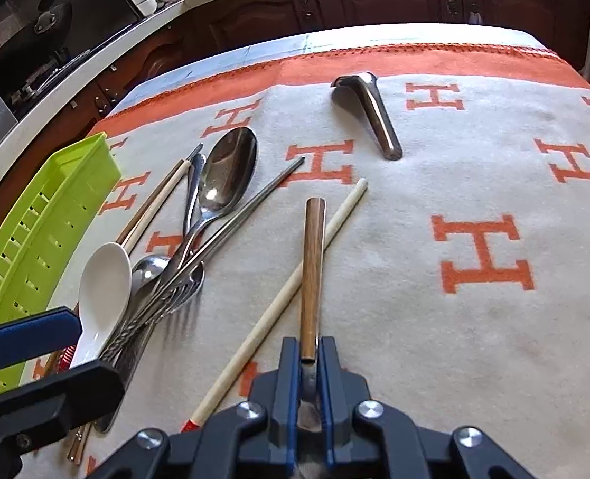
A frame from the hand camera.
1. how far the wooden-handled spoon at column 310, row 263 from the point at column 355, row 170
approx. 0.074 m
2. Report the depth value at the green tray at column 42, row 236.
approx. 0.196 m
3. Which of the two, the point at column 296, row 385 or the wooden-handled spoon at column 310, row 263, is further from the camera?
the wooden-handled spoon at column 310, row 263
4. The point at column 355, row 170: less than 0.3 m from camera? (yes/no)
yes
5. Tell me which of the point at column 199, row 291 and the point at column 108, row 199 sits nearer to the lens.
the point at column 199, row 291
